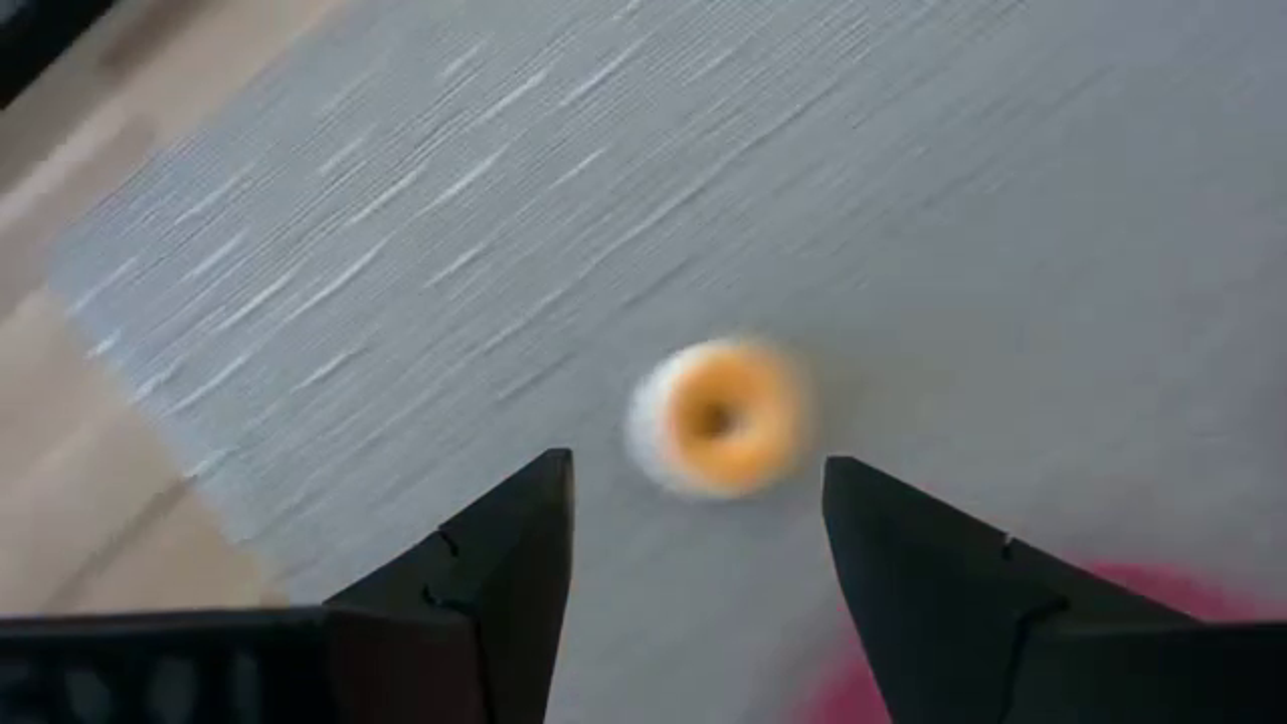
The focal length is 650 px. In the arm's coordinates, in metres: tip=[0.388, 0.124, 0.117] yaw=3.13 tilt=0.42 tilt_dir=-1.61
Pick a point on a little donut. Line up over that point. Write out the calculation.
Little donut: at (716, 409)
Spot straight below the gripper: (675, 445)
Error right in the image: about 0.015 m
Error up in the image: about 0.013 m
Image right, in the arm's axes = (cos(yaw), sin(yaw)) = (cos(3.13), sin(3.13)) = (-1.000, 0.012)
Image up, in the arm's axes = (-sin(yaw), cos(yaw)) = (-0.012, -1.000)
Move = error right * image right + error up * image up = 0.015 * (-1.000, 0.012) + 0.013 * (-0.012, -1.000) = (-0.015, -0.013) m
New position = tip + move = (0.388, 0.124) + (-0.015, -0.013) = (0.373, 0.111) m
Distance to move = sqrt((-0.015)^2 + (-0.013)^2) = 0.01985 m
Lined up already (within 0.02 m)? 0.01985 < 0.02, so yes
